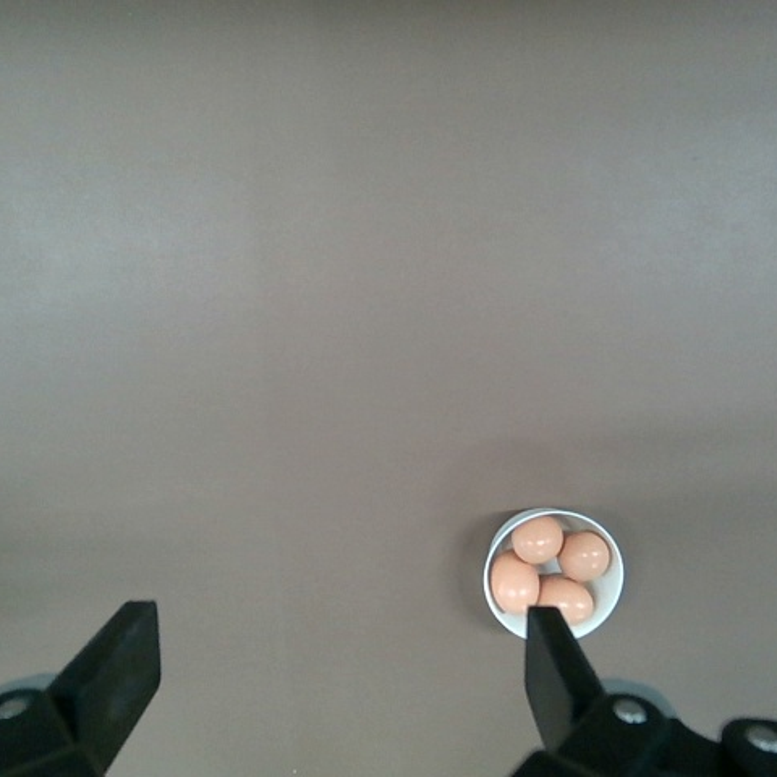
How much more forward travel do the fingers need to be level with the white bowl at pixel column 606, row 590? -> 353 mm
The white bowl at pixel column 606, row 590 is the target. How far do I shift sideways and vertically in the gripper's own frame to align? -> right: 200 mm / down: 153 mm
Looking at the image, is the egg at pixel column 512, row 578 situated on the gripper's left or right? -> right
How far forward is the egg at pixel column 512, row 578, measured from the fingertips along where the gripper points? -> 346 mm
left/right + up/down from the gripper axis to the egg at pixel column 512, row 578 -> right: 117 mm / down: 139 mm
